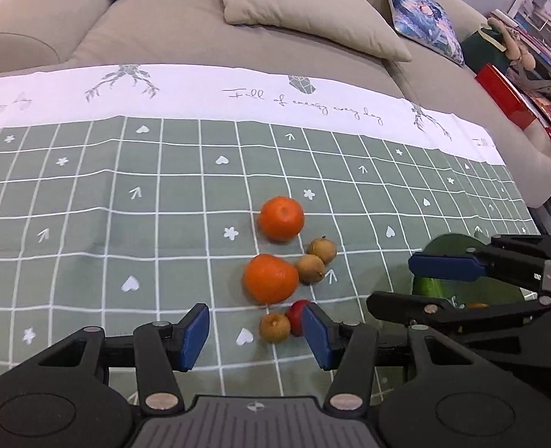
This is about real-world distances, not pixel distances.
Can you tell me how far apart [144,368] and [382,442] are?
0.193 ft

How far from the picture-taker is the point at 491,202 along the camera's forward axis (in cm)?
47.9

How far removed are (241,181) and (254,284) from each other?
13.1 cm

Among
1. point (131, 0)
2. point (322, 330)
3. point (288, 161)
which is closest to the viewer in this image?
point (322, 330)

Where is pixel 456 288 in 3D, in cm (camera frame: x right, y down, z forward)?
(19.5, 6.6, 29.1)

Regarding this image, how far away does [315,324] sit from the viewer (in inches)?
4.86

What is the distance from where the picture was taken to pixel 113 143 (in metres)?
0.317

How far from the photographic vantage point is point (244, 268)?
27.9 cm

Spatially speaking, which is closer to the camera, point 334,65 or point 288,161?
point 288,161

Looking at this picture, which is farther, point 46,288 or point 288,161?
point 288,161

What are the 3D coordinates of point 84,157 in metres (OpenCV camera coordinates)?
(-0.209, -0.076, 0.296)

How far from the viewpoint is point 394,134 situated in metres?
0.488

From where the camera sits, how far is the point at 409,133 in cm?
50.6

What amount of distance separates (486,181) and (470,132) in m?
0.168

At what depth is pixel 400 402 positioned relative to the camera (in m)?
0.054

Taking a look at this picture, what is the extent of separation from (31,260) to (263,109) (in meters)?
0.345

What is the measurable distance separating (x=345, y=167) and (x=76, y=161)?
0.327 metres

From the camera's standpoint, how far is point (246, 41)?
0.526 m

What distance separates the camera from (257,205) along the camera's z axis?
0.322 meters

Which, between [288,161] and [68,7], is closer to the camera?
[288,161]

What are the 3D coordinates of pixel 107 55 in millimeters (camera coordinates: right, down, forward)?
(-282, -293, 425)

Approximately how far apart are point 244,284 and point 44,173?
0.249 meters

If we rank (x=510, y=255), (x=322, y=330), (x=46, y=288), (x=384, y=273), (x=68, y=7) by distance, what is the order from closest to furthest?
(x=322, y=330), (x=510, y=255), (x=46, y=288), (x=384, y=273), (x=68, y=7)
